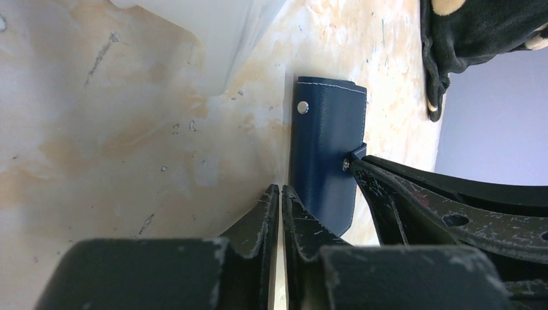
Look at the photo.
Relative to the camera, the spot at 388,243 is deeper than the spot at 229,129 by 42 mm.
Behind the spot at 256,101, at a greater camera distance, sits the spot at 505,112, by 406 mm.
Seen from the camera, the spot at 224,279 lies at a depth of 31 mm.
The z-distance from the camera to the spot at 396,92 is 292 mm.
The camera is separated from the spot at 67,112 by 76 mm.
